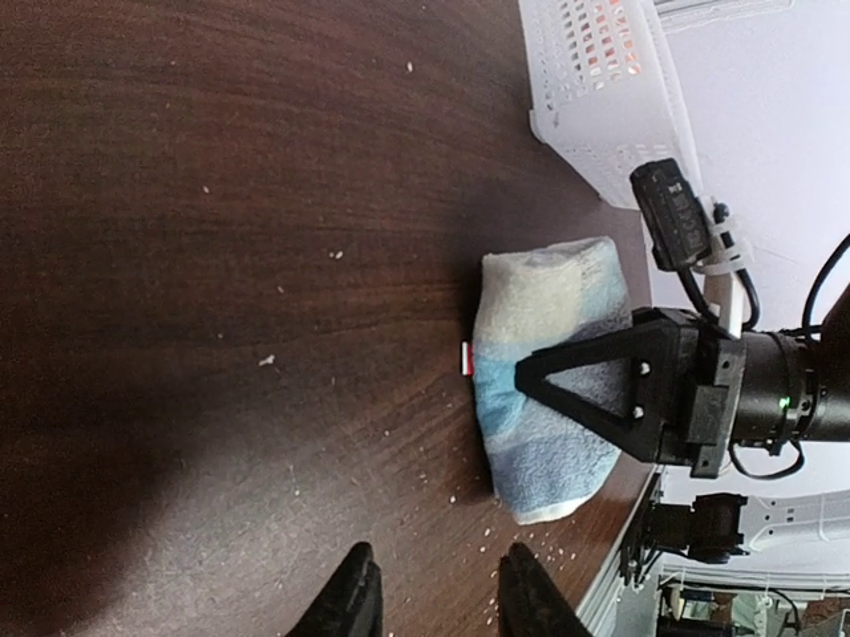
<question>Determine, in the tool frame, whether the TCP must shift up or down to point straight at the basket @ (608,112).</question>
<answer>up</answer>
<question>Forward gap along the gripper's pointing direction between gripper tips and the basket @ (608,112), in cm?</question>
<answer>roughly 22.8cm</answer>
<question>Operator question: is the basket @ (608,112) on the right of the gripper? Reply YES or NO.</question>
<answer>YES</answer>
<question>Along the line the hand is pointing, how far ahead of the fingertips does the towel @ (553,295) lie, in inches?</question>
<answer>roughly 5.1in</answer>
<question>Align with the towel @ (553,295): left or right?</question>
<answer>right</answer>
